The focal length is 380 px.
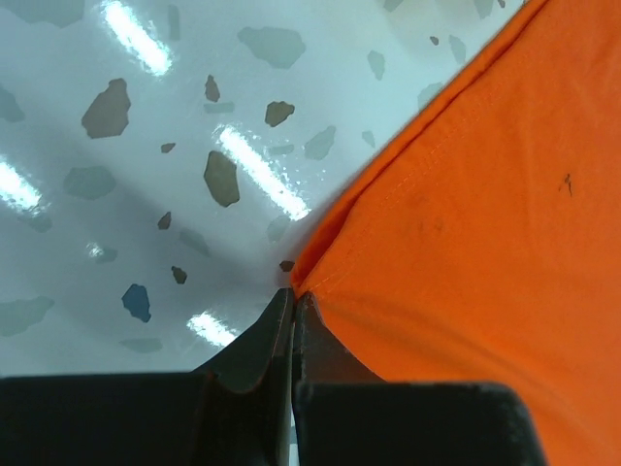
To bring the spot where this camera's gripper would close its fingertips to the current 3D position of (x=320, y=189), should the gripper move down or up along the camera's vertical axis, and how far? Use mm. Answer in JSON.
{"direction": "up", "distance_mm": 44}

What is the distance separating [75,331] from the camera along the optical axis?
13.4 cm

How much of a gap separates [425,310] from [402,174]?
73 millimetres

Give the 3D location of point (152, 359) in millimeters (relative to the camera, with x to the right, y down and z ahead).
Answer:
(-65, 49, 149)

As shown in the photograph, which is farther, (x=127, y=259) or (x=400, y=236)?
(x=400, y=236)

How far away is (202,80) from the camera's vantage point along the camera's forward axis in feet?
0.428

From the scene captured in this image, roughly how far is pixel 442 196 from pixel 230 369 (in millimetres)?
145

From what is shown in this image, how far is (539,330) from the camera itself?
0.807ft

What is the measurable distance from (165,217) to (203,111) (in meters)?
0.041

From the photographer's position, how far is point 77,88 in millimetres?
116

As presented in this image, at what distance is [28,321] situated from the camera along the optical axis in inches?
5.01

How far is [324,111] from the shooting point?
0.152 metres

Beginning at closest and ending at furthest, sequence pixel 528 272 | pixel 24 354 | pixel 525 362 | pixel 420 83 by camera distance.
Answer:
pixel 24 354, pixel 420 83, pixel 528 272, pixel 525 362

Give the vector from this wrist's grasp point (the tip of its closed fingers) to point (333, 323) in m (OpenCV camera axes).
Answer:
(0.016, 0.015, 0.023)

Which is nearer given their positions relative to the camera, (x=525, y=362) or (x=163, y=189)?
(x=163, y=189)

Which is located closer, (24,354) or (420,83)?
(24,354)

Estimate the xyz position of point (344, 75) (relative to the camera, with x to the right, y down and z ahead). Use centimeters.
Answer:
(1.1, -6.5, 15.1)

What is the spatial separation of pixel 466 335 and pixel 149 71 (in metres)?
0.200

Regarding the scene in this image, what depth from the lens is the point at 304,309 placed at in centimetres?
11.9

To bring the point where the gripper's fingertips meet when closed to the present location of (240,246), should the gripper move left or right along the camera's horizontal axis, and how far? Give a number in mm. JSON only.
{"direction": "left", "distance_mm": 23}

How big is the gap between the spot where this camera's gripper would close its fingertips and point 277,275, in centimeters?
1.8

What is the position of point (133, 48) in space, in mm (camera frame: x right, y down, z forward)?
(-59, -60, 120)

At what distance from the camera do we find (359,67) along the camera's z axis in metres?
0.153

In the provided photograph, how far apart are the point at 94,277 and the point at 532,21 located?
0.738ft

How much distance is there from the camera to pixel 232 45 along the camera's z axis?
5.18 inches

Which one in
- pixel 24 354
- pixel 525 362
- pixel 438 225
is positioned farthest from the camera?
pixel 525 362

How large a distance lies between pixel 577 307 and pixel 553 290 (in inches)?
1.35
